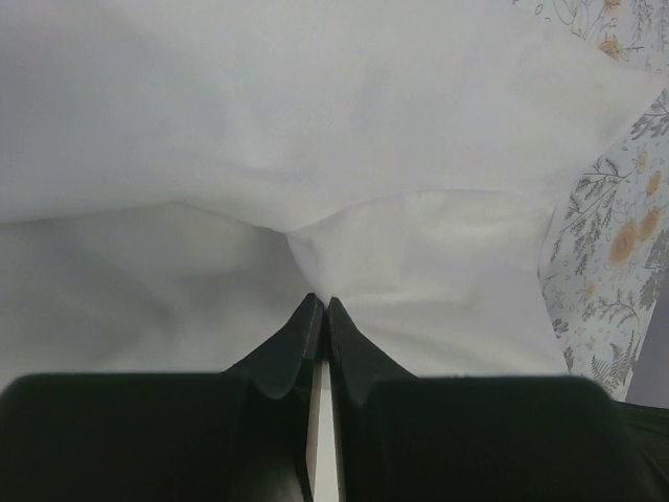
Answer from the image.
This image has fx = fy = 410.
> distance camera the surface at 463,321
Approx. 9 inches.
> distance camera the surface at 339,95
Approx. 6 inches.
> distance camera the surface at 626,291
Approx. 15 inches.
